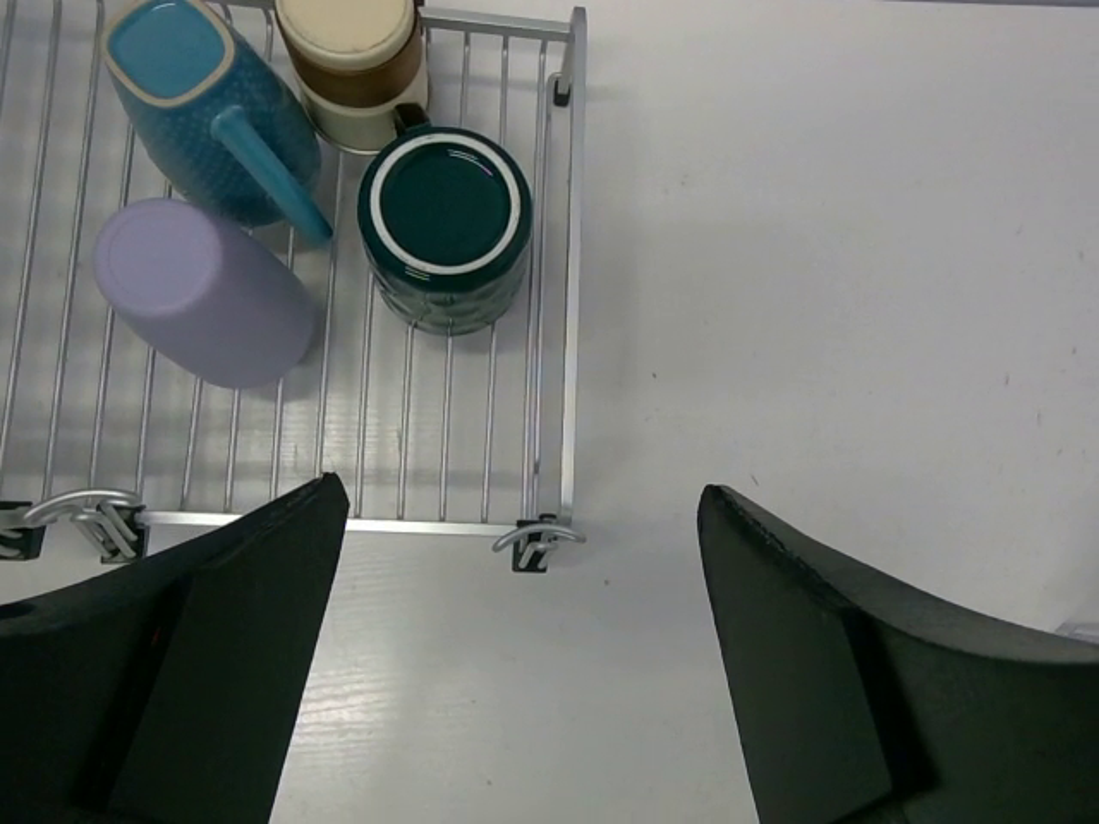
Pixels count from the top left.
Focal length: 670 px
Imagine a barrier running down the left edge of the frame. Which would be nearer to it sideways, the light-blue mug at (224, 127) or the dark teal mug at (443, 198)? the light-blue mug
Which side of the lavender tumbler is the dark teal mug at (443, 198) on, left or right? right
